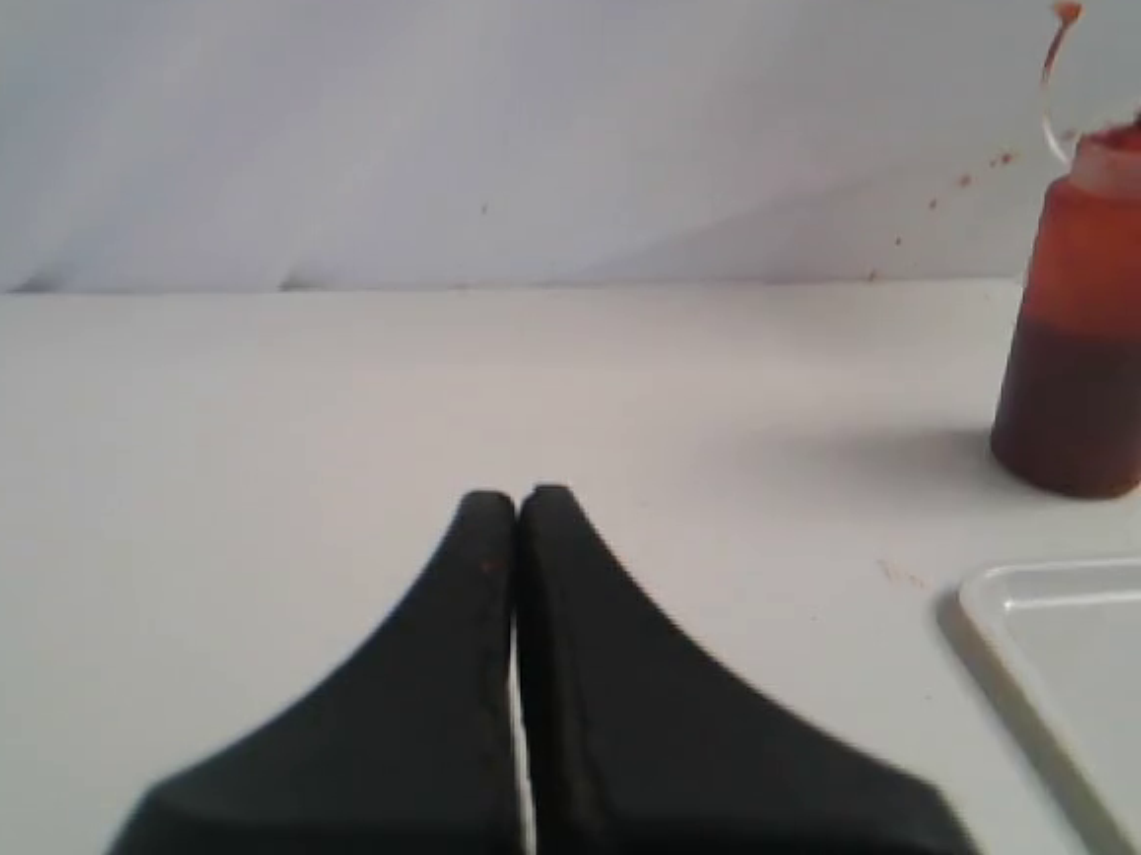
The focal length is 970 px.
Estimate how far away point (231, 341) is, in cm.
63.4
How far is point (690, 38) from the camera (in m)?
0.626
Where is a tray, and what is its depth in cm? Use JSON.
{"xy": [1063, 657], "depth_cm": 37.5}
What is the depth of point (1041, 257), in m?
0.456
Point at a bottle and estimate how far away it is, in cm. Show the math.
Pixel: (1071, 365)
Edges: (1066, 174), (1066, 495)
Apparent span = 495 − 174 = 321 px
Physical span ≈ 15.2 cm
Depth = focal length × physical span / apparent span = 970 × 15.2 / 321 = 45.9 cm
